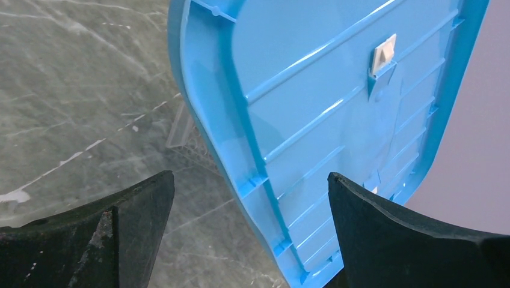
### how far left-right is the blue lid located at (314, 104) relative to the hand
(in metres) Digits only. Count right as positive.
0.04

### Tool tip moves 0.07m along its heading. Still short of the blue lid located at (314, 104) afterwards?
no

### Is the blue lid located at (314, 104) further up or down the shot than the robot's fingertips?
up

